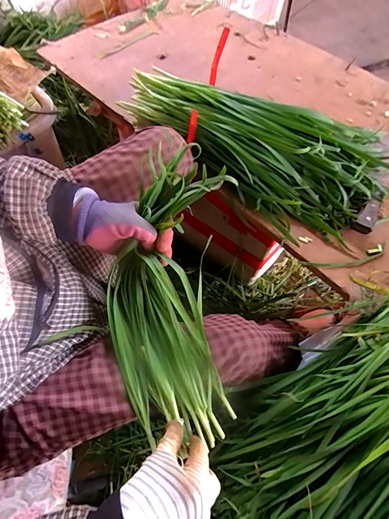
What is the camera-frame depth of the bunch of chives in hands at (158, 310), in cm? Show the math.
Edges: (150, 157), (152, 446)
True size across the view ≈ 37.6 cm
Size in the image = √((152 − 150)² + (446 − 157)²) = 289 px
Focal length ≈ 280 px
Depth = focal length × true size ÷ size in the image = 280 × 37.6 ÷ 289 = 36.4 cm
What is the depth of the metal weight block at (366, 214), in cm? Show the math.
Edges: (377, 199), (359, 232)
True size across the view ≈ 5.8 cm
Size in the image = √((377 − 359)² + (232 − 199)²) = 38 px
Depth = focal length × true size ÷ size in the image = 280 × 5.8 ÷ 38 = 42.7 cm
